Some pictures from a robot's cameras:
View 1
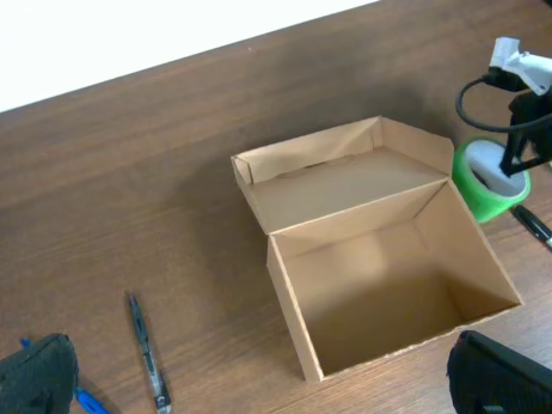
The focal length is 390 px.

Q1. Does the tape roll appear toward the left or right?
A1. Right

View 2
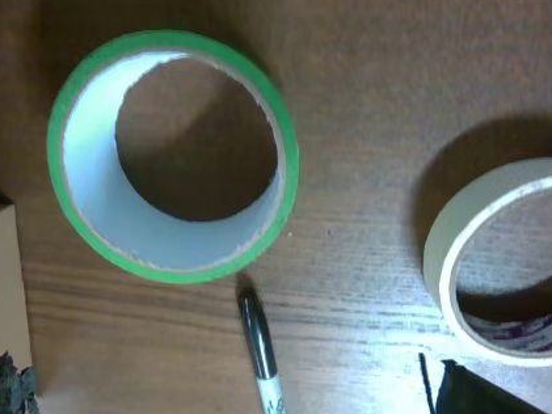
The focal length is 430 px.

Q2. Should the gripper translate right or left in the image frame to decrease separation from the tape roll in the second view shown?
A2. Left

